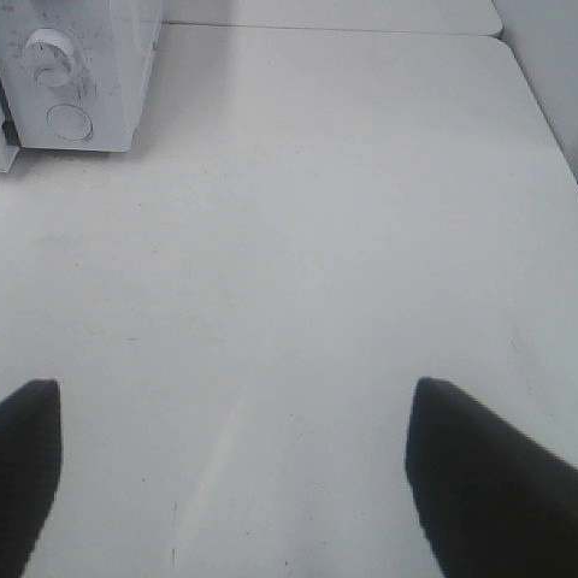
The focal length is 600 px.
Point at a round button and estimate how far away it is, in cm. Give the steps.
Position in the image: (70, 121)
Edge pixels: (48, 122), (92, 122)
Size in the image = 92 - 48 = 44 px
Physical size: about 3.5 cm
Depth = focal length * physical size / size in the image = 600 * 3.5 / 44 = 47.7 cm
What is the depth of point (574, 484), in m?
0.081
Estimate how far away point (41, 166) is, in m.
0.523
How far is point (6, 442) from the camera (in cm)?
9.1
